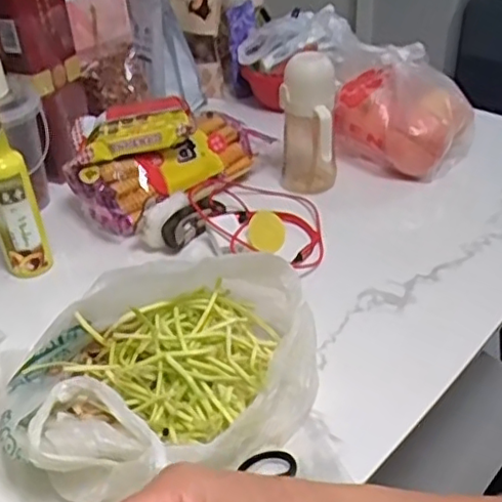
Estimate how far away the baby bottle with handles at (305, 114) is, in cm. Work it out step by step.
Edge pixels: (308, 51), (307, 194)
Physical size ≈ 18.5 cm
Size in pixels = √((308 − 307)² + (194 − 51)²) = 143 px
Focal length ≈ 640 px
Depth = focal length × physical size ÷ size in pixels = 640 × 18.5 ÷ 143 = 82.8 cm
